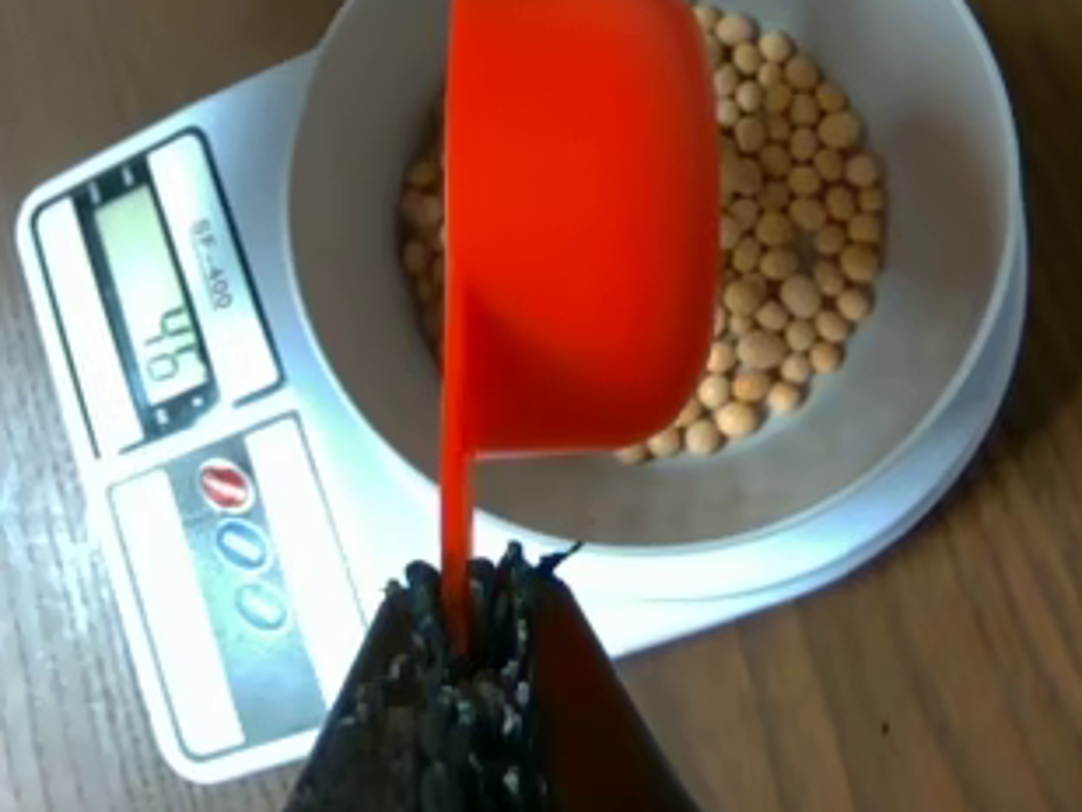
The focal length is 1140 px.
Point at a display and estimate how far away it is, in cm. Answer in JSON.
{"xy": [148, 281], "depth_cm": 27.7}
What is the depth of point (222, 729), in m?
0.259
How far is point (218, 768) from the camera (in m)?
0.259
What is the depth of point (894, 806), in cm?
23.9
